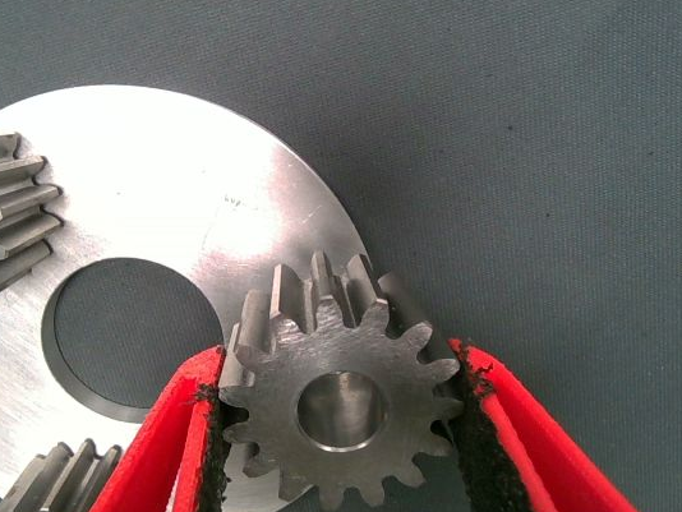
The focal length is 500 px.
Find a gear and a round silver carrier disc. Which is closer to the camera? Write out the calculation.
Gear: at (341, 402), depth ≈ 8.9 cm
Round silver carrier disc: at (170, 180), depth ≈ 12.2 cm
Compare the depths: 8.9 < 12.2
Closer: gear
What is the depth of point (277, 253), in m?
0.127
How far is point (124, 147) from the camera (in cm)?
12.0
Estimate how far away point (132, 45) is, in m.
0.121
